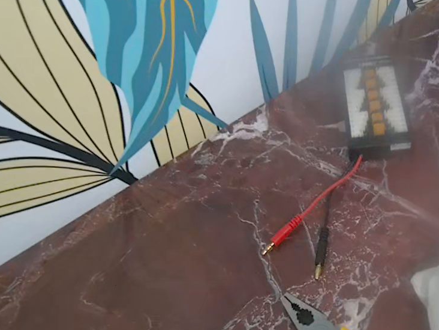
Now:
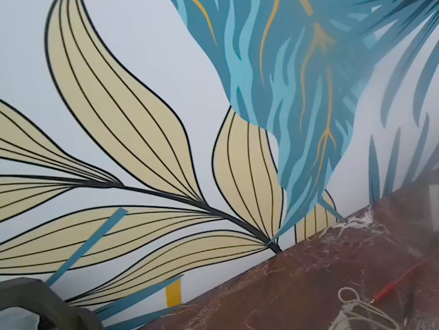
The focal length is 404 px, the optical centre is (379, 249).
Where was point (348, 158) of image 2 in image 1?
[218, 32]
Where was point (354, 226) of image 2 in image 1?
[241, 136]
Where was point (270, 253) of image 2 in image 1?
[118, 186]
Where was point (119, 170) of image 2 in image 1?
out of view
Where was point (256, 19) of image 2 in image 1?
out of view
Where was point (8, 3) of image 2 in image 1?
out of view
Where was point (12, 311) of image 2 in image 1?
out of view
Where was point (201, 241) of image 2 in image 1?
out of view
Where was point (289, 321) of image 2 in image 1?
[149, 287]
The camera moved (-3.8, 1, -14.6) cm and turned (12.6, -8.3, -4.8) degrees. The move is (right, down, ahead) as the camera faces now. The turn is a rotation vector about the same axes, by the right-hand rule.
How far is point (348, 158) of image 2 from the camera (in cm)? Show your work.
Match in image 1: (218, 32)
Lens distortion: small, but non-square pixels can throw off triangulation
Estimated depth ≈ 60.6 cm
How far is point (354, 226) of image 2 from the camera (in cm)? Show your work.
Match in image 1: (241, 136)
Lens distortion: small, but non-square pixels can throw off triangulation
Estimated depth ≈ 61.5 cm
